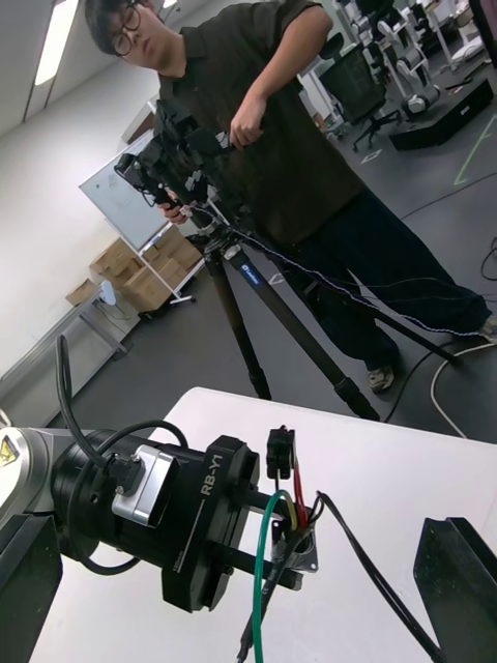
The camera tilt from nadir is 68°.
